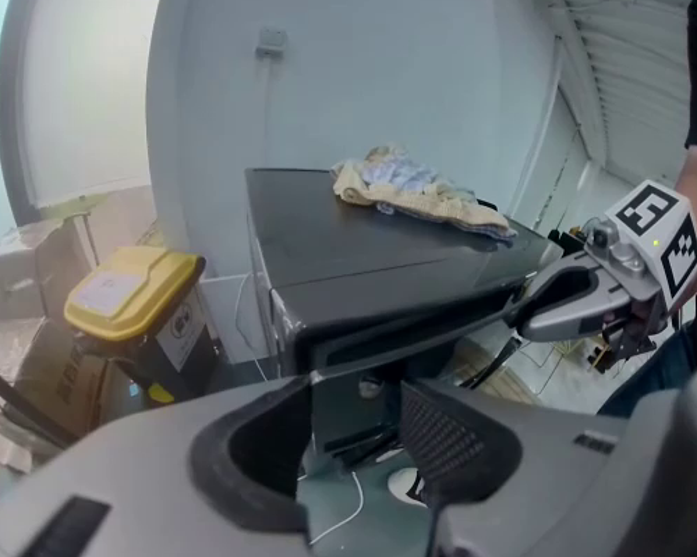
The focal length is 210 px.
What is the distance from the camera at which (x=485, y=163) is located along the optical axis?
1092 mm

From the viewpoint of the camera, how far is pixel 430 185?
0.851 feet

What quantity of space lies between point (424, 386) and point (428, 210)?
217 millimetres

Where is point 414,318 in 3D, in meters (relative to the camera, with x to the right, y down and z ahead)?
(0.042, 0.025, 0.128)

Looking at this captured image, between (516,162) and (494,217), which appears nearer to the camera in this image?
(494,217)

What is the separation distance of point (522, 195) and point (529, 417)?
2158mm

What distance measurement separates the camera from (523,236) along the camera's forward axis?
0.335 m

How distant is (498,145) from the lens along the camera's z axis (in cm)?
105.1

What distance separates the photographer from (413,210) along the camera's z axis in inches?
9.88

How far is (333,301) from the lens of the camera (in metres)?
0.117

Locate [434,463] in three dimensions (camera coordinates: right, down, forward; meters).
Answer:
(0.033, 0.072, 0.062)

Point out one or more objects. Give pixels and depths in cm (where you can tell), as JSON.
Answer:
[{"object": "detergent drawer", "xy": [463, 312], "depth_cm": 14.4}, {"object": "yellow-lidded bin", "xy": [131, 298]}]

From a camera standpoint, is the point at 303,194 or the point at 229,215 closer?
the point at 303,194

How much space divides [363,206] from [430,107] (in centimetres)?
88.2

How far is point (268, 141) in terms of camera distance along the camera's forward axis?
23.81 inches

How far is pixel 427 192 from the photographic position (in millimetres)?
256

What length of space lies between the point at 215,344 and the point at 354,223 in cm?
99.1

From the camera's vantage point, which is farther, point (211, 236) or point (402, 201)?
point (211, 236)
